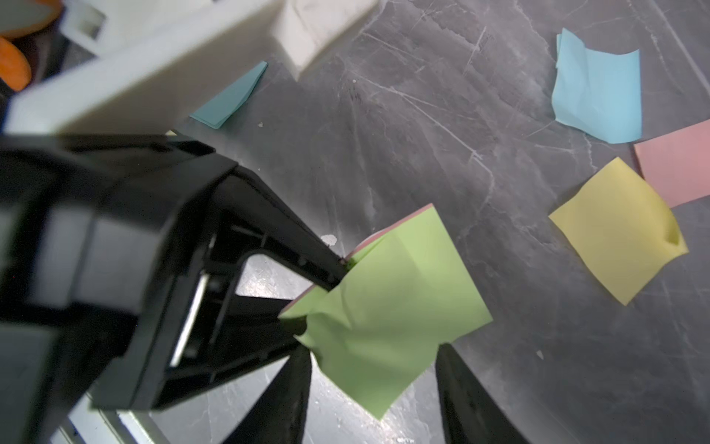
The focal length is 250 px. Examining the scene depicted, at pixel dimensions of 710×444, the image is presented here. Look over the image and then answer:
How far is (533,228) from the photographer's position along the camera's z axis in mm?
194

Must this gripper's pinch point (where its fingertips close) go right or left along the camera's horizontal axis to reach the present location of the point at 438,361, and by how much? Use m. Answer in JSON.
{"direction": "right", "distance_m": 0.027}

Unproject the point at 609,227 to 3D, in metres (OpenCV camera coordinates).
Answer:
(0.182, 0.007, 0.184)

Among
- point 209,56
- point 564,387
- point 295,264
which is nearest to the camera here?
point 209,56

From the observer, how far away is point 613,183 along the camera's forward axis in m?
0.19

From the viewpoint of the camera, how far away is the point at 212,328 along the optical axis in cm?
7.7

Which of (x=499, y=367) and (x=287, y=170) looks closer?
(x=499, y=367)

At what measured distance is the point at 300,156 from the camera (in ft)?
0.73

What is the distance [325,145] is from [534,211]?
178 mm

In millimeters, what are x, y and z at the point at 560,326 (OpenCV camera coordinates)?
(143, 74, 181)

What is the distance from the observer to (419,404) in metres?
0.18

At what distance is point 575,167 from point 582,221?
0.135 feet

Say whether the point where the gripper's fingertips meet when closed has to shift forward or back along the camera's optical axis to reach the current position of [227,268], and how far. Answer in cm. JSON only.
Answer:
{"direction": "back", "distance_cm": 2.6}

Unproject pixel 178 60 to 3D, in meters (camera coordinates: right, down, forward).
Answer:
(-0.041, -0.032, 0.055)

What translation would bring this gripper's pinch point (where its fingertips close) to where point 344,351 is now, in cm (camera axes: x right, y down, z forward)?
(-0.9, 0.3, 1.1)

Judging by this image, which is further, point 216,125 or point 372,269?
point 216,125

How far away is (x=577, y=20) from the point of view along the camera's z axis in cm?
21.7

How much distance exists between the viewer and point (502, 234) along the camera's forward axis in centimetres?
19.5

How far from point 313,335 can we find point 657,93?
30.9cm

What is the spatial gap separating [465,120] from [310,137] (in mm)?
136

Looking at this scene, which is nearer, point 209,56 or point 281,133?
point 209,56

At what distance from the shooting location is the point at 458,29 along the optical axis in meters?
0.23

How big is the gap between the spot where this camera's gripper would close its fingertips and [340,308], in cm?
2.0

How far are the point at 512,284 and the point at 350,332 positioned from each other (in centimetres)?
14.5

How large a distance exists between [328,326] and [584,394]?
19.7cm

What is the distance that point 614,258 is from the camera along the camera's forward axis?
7.15 inches

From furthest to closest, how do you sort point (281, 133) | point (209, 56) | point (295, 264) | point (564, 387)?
1. point (281, 133)
2. point (564, 387)
3. point (295, 264)
4. point (209, 56)
